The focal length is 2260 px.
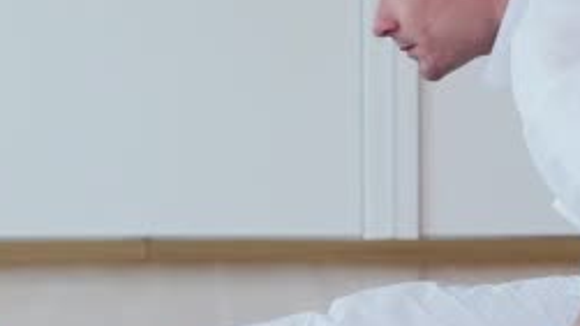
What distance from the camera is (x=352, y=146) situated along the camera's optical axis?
17.8ft

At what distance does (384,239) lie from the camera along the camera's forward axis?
5.44m

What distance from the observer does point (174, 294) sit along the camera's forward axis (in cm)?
458

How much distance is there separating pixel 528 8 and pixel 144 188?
3011 millimetres

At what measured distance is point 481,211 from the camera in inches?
215

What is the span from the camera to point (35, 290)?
4694 millimetres

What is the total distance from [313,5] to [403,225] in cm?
57

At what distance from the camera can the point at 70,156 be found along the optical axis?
5408 millimetres

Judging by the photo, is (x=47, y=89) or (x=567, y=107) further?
(x=47, y=89)

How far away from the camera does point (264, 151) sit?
543cm

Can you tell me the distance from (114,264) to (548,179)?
3.08 metres

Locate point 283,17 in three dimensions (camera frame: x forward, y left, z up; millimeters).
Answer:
(5418, 17, 348)

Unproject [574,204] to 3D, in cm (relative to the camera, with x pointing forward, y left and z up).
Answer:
(230, -29, -4)

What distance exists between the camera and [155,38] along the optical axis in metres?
5.40

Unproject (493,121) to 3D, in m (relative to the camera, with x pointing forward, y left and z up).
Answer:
(5.43, -0.49, 0.10)

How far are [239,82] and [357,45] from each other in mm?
296

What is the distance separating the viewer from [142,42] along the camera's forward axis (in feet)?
17.7

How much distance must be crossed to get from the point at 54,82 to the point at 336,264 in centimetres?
80

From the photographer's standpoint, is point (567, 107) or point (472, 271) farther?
point (472, 271)

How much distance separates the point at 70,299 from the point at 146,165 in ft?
3.15
